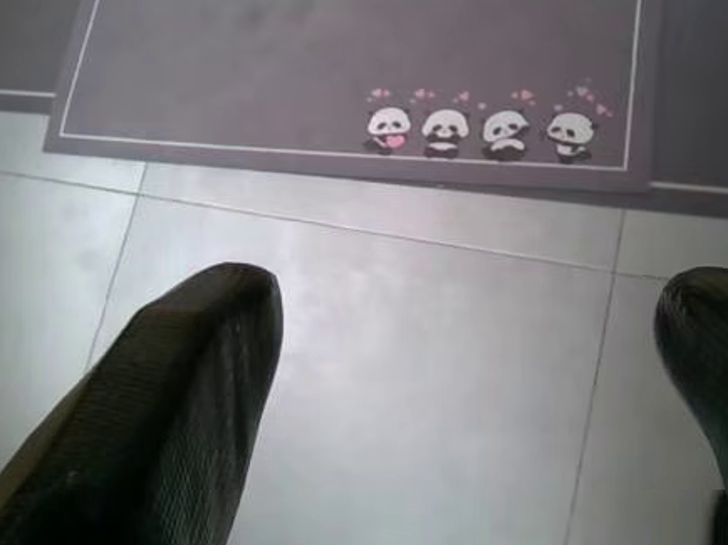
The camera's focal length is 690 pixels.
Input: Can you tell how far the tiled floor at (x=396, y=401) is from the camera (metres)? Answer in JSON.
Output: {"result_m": 0.68}
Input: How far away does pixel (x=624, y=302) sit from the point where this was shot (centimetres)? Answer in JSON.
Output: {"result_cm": 62}
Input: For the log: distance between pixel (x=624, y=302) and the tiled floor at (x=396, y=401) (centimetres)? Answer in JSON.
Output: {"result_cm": 24}
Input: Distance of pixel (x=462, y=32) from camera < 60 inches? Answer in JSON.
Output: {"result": true}
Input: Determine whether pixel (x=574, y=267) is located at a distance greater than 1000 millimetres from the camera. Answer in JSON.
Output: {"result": false}
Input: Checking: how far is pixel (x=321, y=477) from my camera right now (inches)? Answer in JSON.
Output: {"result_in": 27}
